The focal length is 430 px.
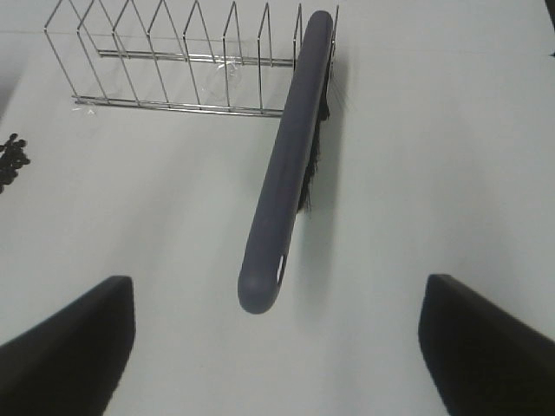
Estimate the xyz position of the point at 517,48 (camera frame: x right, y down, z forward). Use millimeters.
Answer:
(302, -183, 553)

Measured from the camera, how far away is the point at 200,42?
1.878ft

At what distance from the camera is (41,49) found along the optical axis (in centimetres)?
56.6

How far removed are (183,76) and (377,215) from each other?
0.295 metres

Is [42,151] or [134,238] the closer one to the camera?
[134,238]

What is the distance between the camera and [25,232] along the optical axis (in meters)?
0.441

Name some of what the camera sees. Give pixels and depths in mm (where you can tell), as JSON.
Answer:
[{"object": "brush handle", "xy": [290, 165], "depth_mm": 328}, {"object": "wire rack", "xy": [174, 61]}, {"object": "beans", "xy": [10, 159], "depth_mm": 481}]

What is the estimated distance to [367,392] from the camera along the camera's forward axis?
36.7 cm

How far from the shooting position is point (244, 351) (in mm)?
383

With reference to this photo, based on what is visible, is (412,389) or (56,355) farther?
(412,389)

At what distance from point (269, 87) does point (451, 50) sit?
23.7 cm

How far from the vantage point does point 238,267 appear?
420 mm

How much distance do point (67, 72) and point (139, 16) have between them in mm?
114

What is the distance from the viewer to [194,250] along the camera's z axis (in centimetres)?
42.9

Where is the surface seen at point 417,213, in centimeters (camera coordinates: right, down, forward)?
(14.3, 2.1, 44.4)

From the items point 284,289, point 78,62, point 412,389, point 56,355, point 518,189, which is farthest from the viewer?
point 78,62

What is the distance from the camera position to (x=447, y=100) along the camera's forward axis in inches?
20.30

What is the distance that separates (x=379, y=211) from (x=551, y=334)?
18.3 cm
